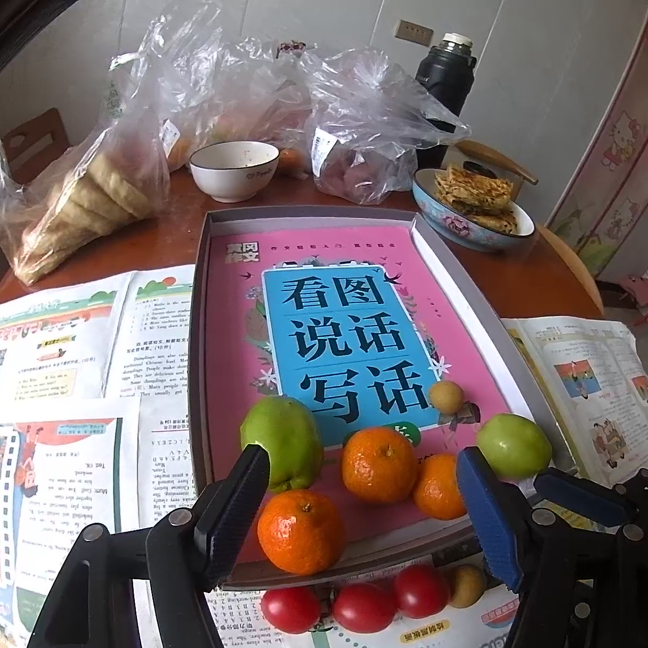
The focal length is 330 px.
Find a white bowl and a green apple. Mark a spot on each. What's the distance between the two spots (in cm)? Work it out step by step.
White bowl: pixel (232, 171), depth ≈ 29.6 cm
Green apple: pixel (279, 424), depth ≈ 15.3 cm
Difference in the image plane ≈ 26.4 cm
Depth difference = 29.6 − 15.3 = 14.3 cm
Total distance = √(difference in the image plane² + depth difference²) = √(26.4² + 14.3²) = 30.0 cm
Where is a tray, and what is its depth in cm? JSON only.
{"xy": [213, 376], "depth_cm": 20.1}
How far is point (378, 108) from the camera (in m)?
0.314
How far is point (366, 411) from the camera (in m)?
0.213
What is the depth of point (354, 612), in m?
0.127
